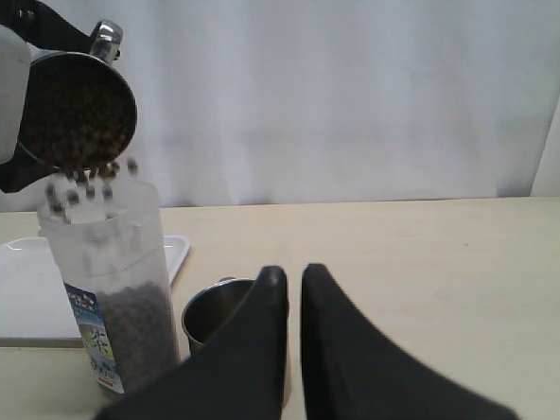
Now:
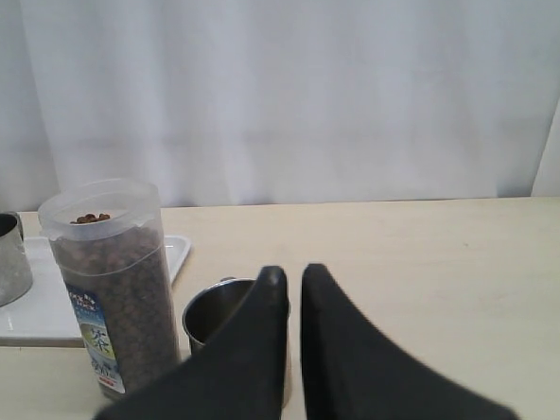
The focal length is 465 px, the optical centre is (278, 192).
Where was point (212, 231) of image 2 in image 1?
[211, 231]
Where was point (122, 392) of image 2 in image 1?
[121, 392]
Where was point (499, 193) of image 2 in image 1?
[499, 193]
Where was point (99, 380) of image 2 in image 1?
[98, 380]
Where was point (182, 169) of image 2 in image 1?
[181, 169]
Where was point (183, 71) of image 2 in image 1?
[183, 71]
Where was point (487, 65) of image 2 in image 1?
[487, 65]
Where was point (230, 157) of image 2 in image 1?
[229, 157]
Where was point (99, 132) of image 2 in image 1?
hidden
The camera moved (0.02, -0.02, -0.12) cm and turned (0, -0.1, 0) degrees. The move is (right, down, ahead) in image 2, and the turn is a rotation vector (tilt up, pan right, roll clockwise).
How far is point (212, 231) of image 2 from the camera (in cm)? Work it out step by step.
In image 1: (211, 231)
Lens distortion: small
Without the rotation = (211, 231) rotated by (0, 0.1, 0) degrees = (212, 231)
Disparity in x = 212 − 212 = 0 px, too small to triangulate
Depth by eye ≈ 66.2 cm
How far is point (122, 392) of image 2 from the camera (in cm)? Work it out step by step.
In image 1: (121, 392)
Lens distortion: small
Without the rotation = (121, 392) rotated by (0, 0.1, 0) degrees = (122, 392)
Disparity in x = 122 − 122 = 0 px, too small to triangulate
Depth by eye ≈ 37.7 cm
